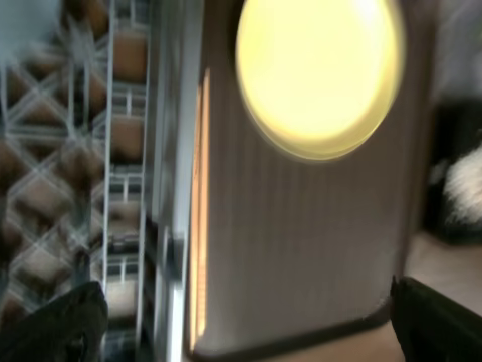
- Could you tell me how far to the left or right the yellow plate @ (x=318, y=48) is from the fingers (cm)?
- right: 7.3 cm
- on the wrist cam picture how far up or down is the yellow plate @ (x=318, y=48) from where the fingers aim
Report lengths in cm.
- up: 4.9 cm
